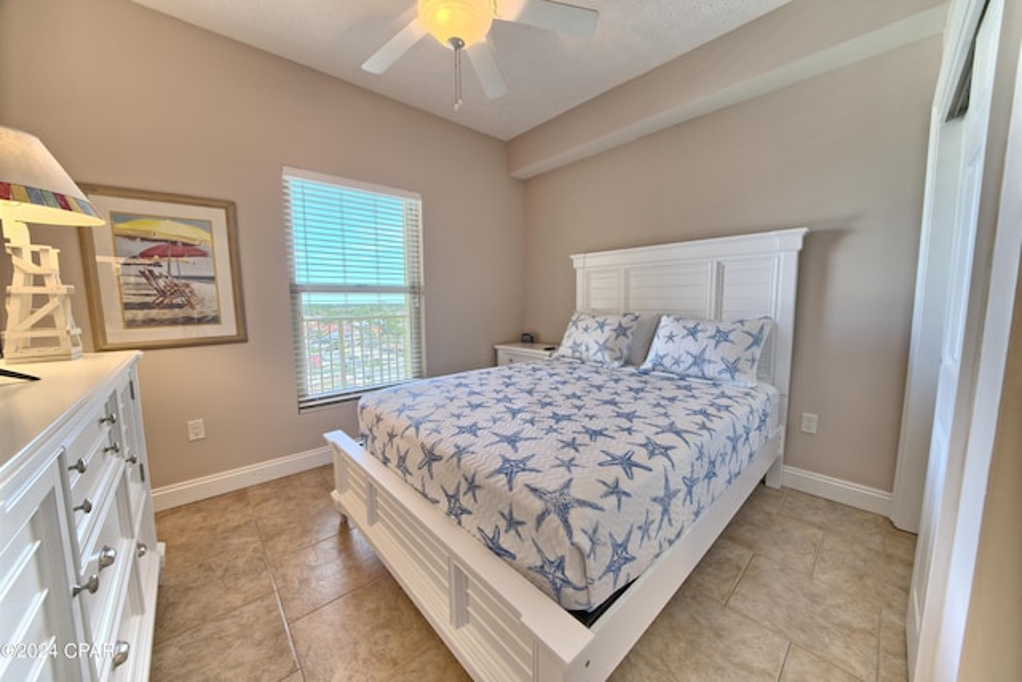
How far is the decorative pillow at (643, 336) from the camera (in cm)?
273.6
